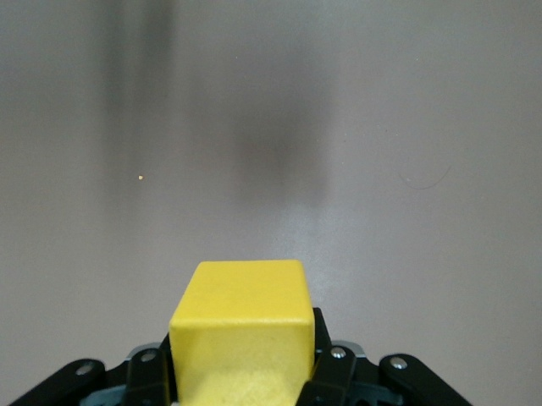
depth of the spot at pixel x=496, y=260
14.0 inches
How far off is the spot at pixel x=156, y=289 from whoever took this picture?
14.9 inches
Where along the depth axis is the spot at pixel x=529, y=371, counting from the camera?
14.3 inches
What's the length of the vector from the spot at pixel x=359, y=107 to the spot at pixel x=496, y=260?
8.8 inches
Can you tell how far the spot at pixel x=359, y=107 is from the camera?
13.8 inches
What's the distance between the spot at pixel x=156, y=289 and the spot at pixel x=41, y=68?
11.1 inches
